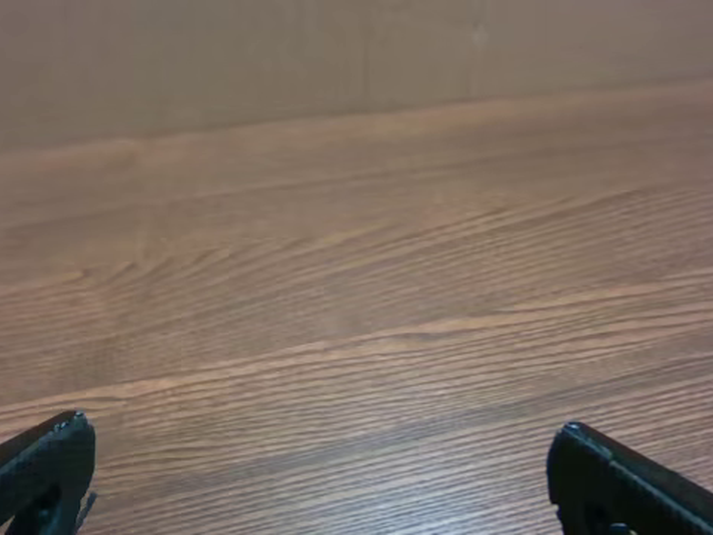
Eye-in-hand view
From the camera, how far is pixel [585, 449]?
Approximately 0.086 metres
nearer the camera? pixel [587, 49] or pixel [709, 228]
Pixel [709, 228]
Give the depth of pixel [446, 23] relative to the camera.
Approximately 0.599 metres
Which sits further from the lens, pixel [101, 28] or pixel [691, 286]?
Pixel [101, 28]
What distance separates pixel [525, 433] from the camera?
Approximately 0.273 metres
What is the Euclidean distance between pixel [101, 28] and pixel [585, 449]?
Approximately 0.580 metres
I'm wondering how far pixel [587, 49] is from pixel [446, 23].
Approximately 0.223 metres
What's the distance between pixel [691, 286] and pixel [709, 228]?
Approximately 0.098 metres
